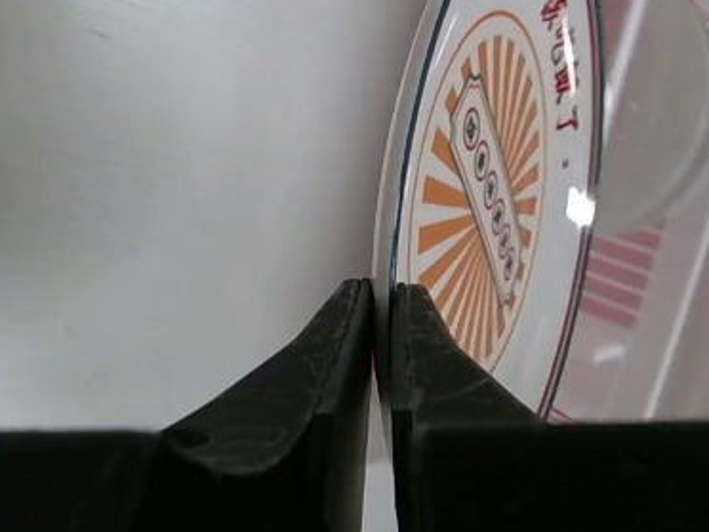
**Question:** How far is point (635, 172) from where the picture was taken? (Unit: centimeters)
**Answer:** Maybe 46.0 cm.

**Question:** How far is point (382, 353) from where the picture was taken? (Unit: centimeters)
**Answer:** Maybe 13.5 cm.

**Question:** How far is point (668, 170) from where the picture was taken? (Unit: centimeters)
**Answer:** Maybe 44.9 cm.

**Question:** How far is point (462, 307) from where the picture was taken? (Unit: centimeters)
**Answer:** Maybe 19.2 cm.

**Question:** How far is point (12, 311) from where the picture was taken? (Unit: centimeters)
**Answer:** Maybe 36.2 cm.

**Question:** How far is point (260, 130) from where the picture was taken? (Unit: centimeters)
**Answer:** Maybe 43.4 cm.

